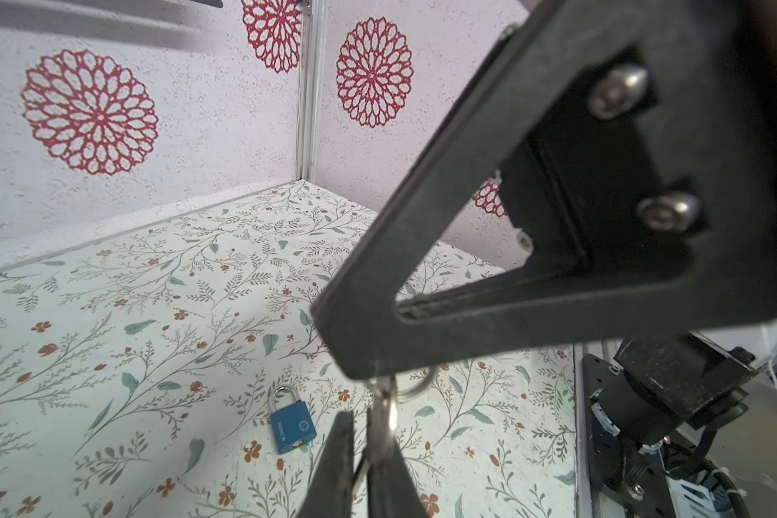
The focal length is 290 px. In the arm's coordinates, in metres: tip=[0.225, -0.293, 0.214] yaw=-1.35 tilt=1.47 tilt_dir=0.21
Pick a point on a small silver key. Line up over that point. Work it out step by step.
Small silver key: at (390, 415)
Going straight down, the gripper lands at: (358, 426)
Gap right in the picture ≈ 0.006 m
Gap up in the picture ≈ -0.007 m (measured parallel to the ground, though from here the point appears above the landing spot)
Picture right, in the arm's axes = (cos(yaw), sin(yaw)) = (cos(-1.35), sin(-1.35)) = (0.219, -0.976)
Picture up, in the arm's axes = (-sin(yaw), cos(yaw)) = (0.976, 0.219)
Move = gap right * picture right + gap up * picture up = 0.006 * (0.219, -0.976) + (-0.007) * (0.976, 0.219) = (-0.006, -0.007) m
New position = tip + move = (0.225, -0.293) + (-0.006, -0.007) = (0.219, -0.300) m
Length of the move = sqrt((-0.006)^2 + (-0.007)^2) = 0.009 m
Lined up already (within 0.02 m)? 0.009 < 0.02, so yes
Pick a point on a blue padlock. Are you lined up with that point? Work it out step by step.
Blue padlock: at (292, 424)
Going straight down, the gripper lands at: (358, 426)
Gap right in the picture ≈ -0.033 m
Gap up in the picture ≈ 0.110 m
Picture right, in the arm's axes = (cos(yaw), sin(yaw)) = (cos(-1.35), sin(-1.35)) = (0.219, -0.976)
Picture up, in the arm's axes = (-sin(yaw), cos(yaw)) = (0.976, 0.219)
Move = gap right * picture right + gap up * picture up = -0.033 * (0.219, -0.976) + 0.110 * (0.976, 0.219) = (0.100, 0.056) m
New position = tip + move = (0.225, -0.293) + (0.100, 0.056) = (0.325, -0.237) m
Length of the move = sqrt(0.100^2 + 0.056^2) = 0.115 m
Lined up (within 0.02 m)? 0.115 >= 0.02, so no
